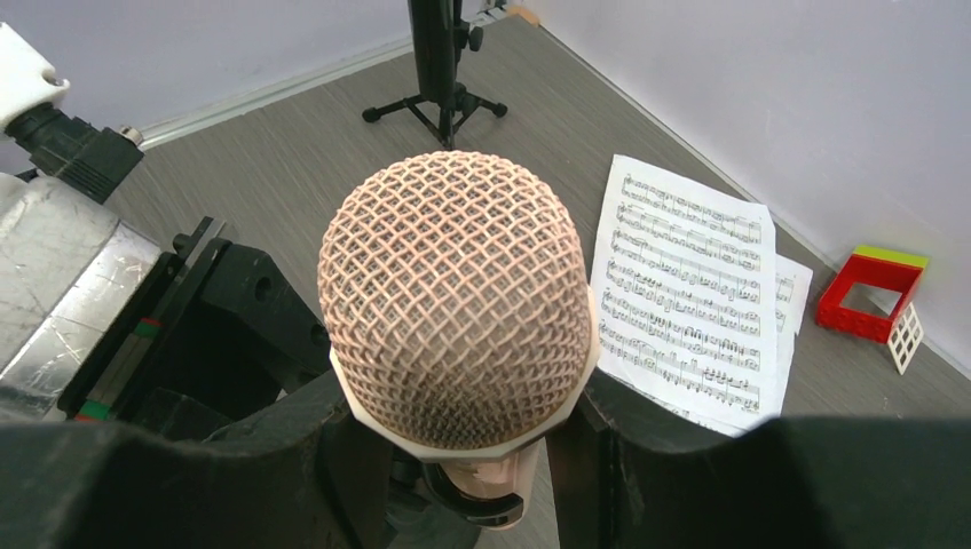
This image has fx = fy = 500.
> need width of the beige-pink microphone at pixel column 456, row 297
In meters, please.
0.053 meters
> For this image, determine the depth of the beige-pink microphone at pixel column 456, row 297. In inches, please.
3.0 inches
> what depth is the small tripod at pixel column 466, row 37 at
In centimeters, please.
46.0 centimeters
